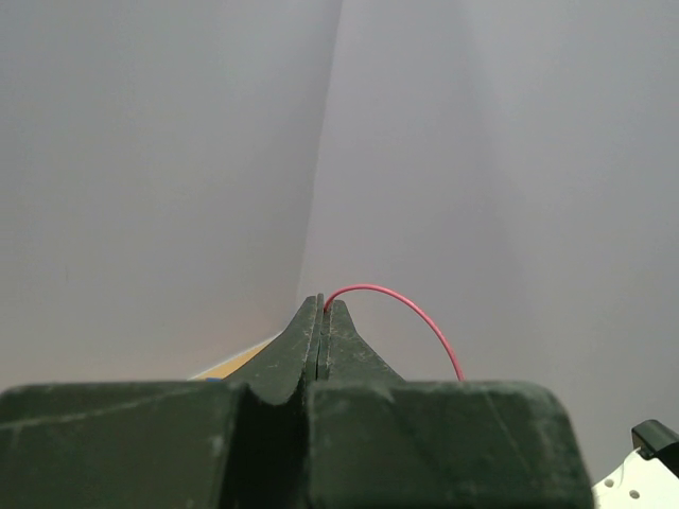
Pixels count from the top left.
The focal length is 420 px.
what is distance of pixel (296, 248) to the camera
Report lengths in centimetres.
Approx. 103 cm
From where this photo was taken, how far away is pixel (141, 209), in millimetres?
Approx. 660 mm
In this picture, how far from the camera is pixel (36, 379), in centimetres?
Approx. 64 cm
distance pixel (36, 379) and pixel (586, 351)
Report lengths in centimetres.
Approx. 90 cm
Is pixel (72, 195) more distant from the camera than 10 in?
Yes
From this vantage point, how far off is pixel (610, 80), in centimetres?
Approx. 60 cm
